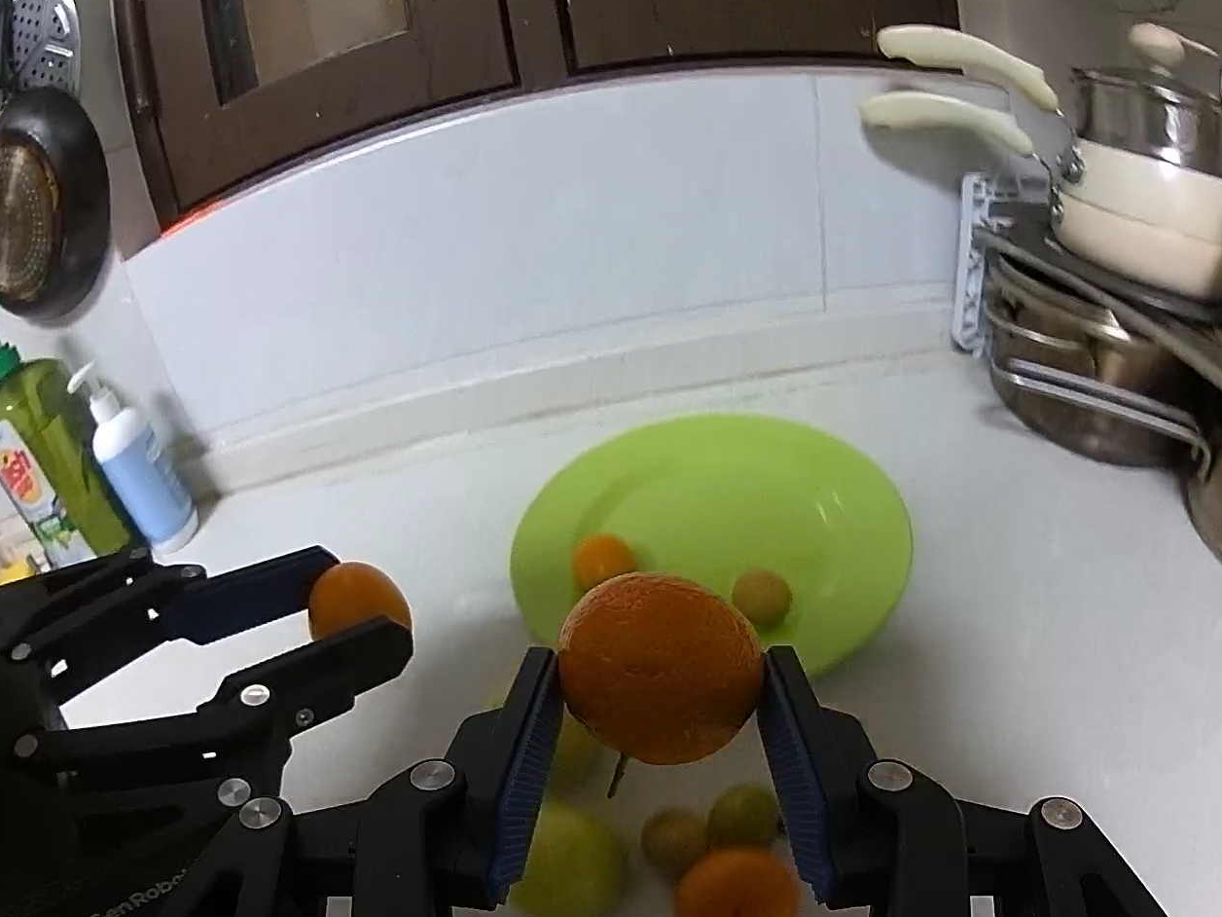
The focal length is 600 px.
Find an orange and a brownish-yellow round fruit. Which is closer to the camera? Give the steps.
Orange: at (659, 663), depth ≈ 10.3 cm
Brownish-yellow round fruit: at (350, 593), depth ≈ 14.9 cm
Comparison: 10.3 < 14.9
Answer: orange
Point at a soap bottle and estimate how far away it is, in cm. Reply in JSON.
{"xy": [166, 522], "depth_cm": 39.9}
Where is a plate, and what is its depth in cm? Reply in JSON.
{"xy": [707, 495], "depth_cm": 37.4}
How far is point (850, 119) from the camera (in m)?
0.38
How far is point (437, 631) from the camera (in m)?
0.32
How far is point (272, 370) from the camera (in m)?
0.43
